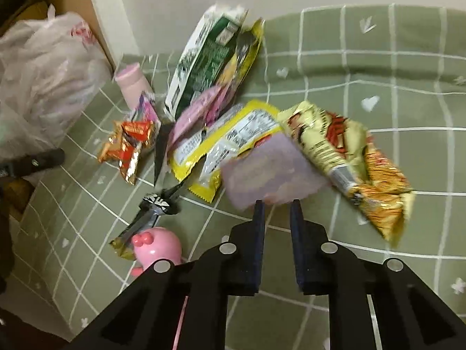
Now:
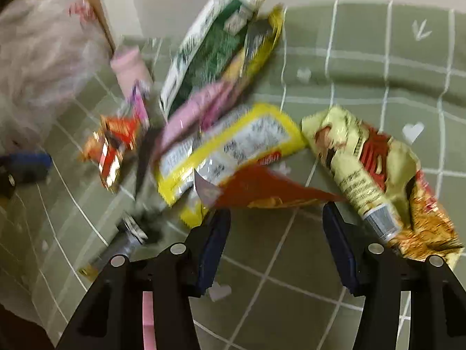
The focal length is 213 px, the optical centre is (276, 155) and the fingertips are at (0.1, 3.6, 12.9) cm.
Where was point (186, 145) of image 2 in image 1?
[196, 136]
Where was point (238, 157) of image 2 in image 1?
[239, 142]
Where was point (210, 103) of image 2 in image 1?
[212, 102]
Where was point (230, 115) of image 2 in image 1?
[229, 111]
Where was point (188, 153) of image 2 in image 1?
[198, 142]
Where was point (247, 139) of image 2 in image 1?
[245, 127]
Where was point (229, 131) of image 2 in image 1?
[230, 123]
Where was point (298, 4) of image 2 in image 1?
[273, 18]
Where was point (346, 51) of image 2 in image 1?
[313, 50]
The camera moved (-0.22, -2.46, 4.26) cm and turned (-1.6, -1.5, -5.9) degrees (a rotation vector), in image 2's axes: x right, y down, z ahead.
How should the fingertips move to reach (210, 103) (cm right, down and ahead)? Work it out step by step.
Same point in image 1: (212, 102)
Lens distortion: too large to triangulate
Depth ≈ 16.1 cm
Right of the camera ≈ -5.2 cm
Down from the camera ≈ -4.1 cm
From the fingertips = (right, down, depth) − fingertips = (-5.2, -4.1, 16.1) − (0.1, 3.6, 12.9) = (-5.3, -7.7, 3.2) cm
If I closed now, would that point be between the fingertips? no
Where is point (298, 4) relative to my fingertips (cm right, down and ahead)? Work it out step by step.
Same point in image 1: (273, 18)
Lens distortion: too large to triangulate
Depth ≈ 15.2 cm
Right of the camera ≈ 2.0 cm
Down from the camera ≈ -13.2 cm
From the fingertips = (right, down, depth) − fingertips = (2.0, -13.2, 15.2) − (0.1, 3.6, 12.9) = (1.9, -16.8, 2.3) cm
If I closed now, would that point be between the fingertips? no
